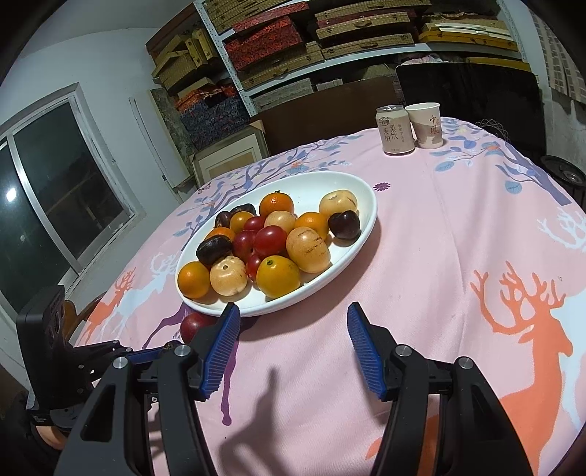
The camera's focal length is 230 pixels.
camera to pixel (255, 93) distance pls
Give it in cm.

about 115.4 cm

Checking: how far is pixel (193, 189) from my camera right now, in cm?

about 161.7 cm

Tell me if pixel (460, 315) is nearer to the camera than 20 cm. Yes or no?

yes

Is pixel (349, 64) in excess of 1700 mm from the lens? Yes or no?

no

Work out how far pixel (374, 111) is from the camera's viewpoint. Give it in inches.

about 40.4 in

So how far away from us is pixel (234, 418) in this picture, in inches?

about 5.1 in

